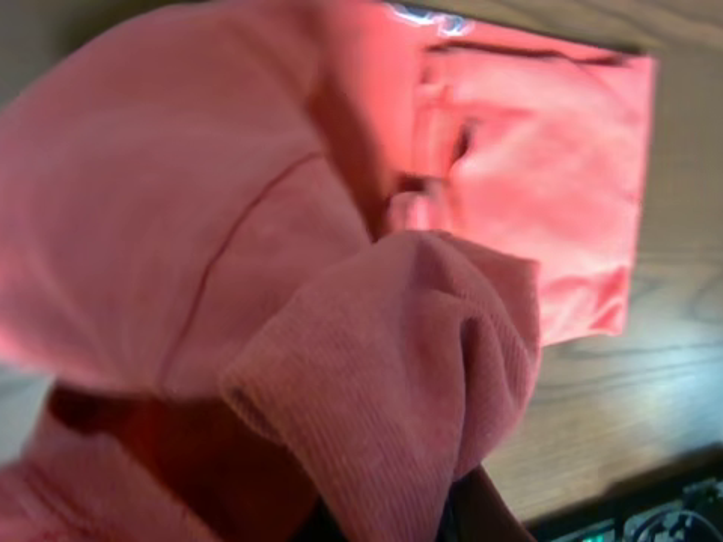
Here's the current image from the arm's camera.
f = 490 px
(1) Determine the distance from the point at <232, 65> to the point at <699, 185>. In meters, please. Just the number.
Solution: 0.367
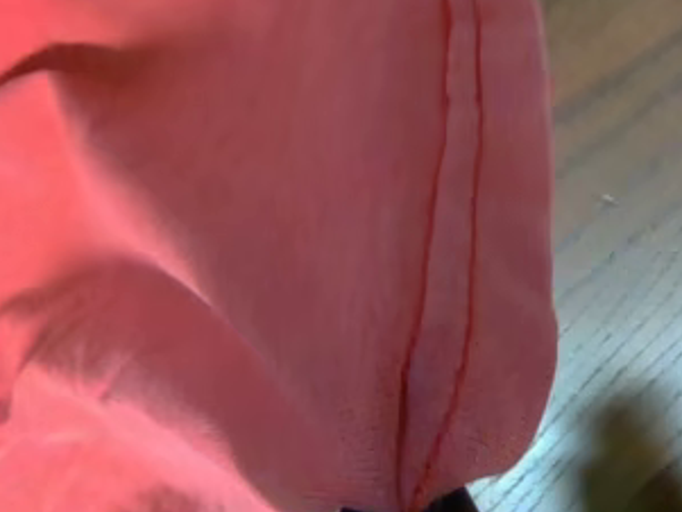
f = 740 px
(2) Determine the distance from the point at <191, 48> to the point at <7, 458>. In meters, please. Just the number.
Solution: 0.182
